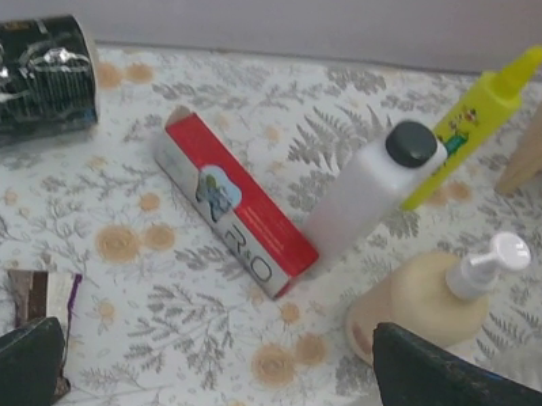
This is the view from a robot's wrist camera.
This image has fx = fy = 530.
Input: If a gripper meant to grasp the rightmost of the slim yellow bottle at (492, 99) or the black lid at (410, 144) in the image slipped onto the other one, which did it end up grasping?
1) the slim yellow bottle 2) the black lid
Output: 2)
Input: Would the left-right distance between the black lid and the slim yellow bottle at (492, 99) start shrinking if the black lid rolled toward the right of the picture?
1) yes 2) no
Output: 1)
Input: If each object's y is its pixel distance from the top edge of the image, which is nearer zero, the slim yellow bottle at (492, 99) or the beige pump soap bottle at (435, 296)?
1) the beige pump soap bottle 2) the slim yellow bottle
Output: 2)
